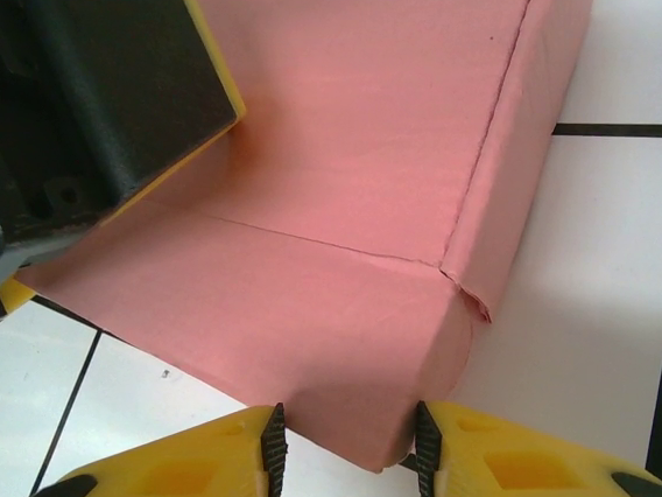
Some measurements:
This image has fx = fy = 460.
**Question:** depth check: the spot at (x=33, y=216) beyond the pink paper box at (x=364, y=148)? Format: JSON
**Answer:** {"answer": false}

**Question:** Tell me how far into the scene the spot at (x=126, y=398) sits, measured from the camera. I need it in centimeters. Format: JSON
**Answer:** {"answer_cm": 17.9}

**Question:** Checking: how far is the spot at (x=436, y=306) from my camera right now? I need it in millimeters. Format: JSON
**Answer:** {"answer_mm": 91}

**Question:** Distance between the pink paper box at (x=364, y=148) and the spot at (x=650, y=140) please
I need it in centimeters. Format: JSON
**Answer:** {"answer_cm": 7.6}

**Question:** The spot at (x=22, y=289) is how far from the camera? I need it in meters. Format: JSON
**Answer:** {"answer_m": 0.162}

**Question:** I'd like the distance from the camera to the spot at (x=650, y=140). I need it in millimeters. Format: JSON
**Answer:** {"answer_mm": 117}

